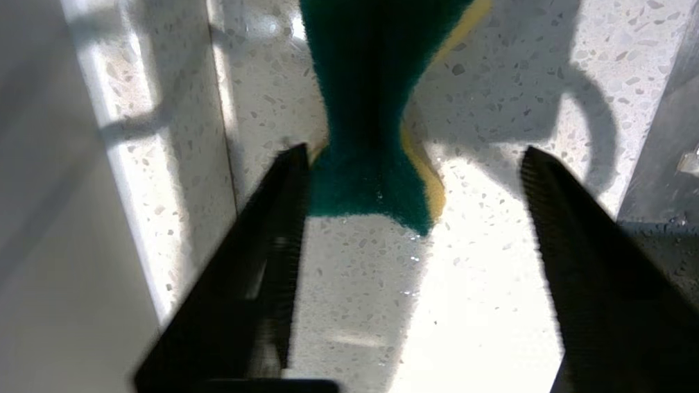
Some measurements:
At which pixel can you see the counter, and how far away, in metres? (489, 314), 0.196 m
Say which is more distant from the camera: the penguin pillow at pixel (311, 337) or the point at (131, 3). not in this picture
